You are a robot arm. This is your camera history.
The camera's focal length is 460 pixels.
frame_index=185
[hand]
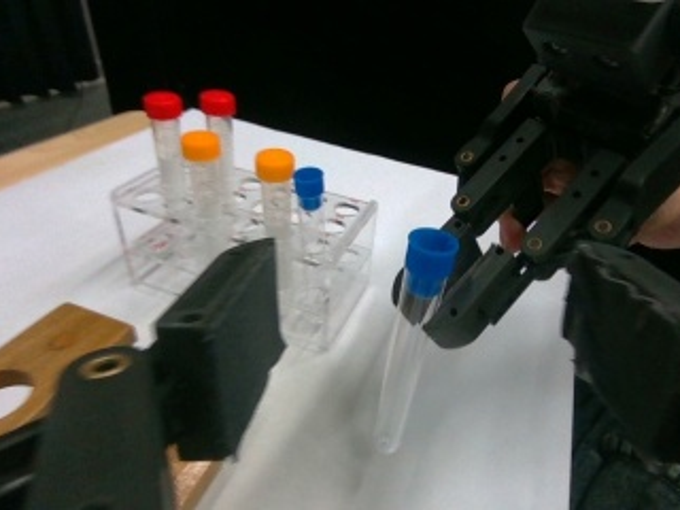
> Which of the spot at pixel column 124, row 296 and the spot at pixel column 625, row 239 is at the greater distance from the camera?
The spot at pixel column 124, row 296 is further.
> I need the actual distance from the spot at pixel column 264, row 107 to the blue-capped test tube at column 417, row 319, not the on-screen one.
1138mm
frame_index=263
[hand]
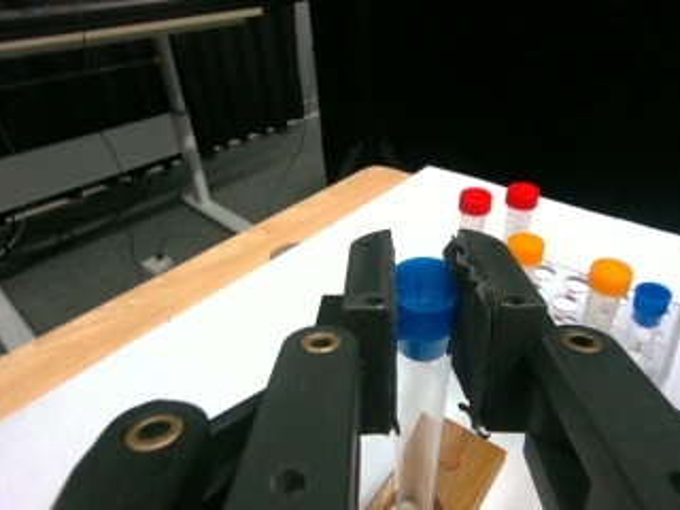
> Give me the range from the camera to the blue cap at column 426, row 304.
I'd estimate 88mm.
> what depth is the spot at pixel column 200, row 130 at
I'd say 2283mm.
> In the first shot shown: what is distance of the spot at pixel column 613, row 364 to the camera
It's about 76mm away.
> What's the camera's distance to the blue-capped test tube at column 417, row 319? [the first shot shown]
Around 166mm.
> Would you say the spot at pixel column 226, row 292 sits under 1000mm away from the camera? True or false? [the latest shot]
true
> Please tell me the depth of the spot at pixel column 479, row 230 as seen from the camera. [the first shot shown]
I'd estimate 186mm.
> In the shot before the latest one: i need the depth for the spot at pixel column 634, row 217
147mm or so.
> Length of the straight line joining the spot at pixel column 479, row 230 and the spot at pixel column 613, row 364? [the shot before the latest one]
Around 114mm.
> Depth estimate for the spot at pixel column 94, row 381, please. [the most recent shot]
The spot at pixel column 94, row 381 sits about 357mm away.
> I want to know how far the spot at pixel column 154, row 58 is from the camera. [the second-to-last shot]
Estimated at 1332mm.
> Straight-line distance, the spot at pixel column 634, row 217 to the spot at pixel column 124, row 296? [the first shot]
~314mm
